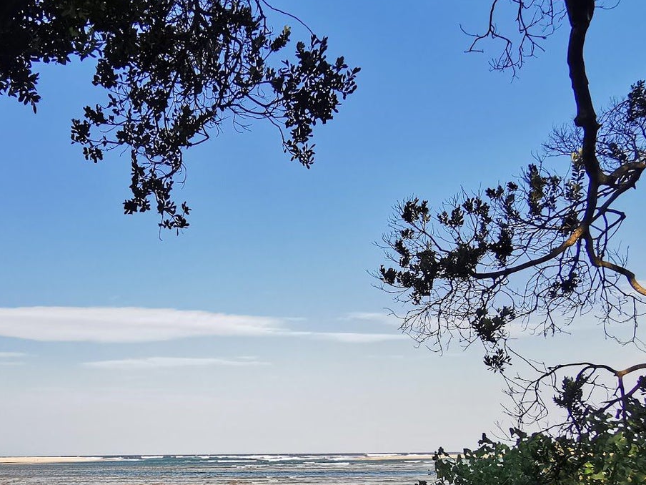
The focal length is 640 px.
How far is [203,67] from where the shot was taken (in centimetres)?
676

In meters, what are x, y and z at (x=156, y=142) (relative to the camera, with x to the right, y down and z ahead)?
(-1.84, -1.06, 6.91)

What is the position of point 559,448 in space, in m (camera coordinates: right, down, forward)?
(2.93, 2.71, 8.77)

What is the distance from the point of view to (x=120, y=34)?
19.5 feet

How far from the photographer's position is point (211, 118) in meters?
7.01

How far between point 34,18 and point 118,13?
2.47 ft

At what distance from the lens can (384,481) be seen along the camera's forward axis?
72496mm

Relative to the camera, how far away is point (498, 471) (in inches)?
376

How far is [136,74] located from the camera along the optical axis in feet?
21.9

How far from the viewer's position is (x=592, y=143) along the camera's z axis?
20.7 feet

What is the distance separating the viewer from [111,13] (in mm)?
5566

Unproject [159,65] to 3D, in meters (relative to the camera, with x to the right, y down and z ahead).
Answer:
(-1.69, -1.74, 6.55)

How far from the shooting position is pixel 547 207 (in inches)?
348
